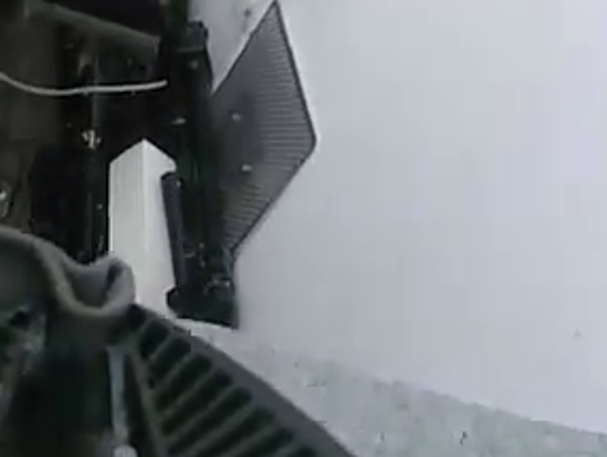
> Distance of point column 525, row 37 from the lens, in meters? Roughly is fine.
0.73 meters.
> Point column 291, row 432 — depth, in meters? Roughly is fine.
0.10 meters.
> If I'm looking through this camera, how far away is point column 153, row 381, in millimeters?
112 millimeters.
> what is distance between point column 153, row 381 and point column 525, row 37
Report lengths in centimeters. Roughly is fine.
67 centimeters.
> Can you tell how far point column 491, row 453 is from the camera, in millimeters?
404 millimeters.
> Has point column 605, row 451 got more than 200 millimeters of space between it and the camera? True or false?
True.
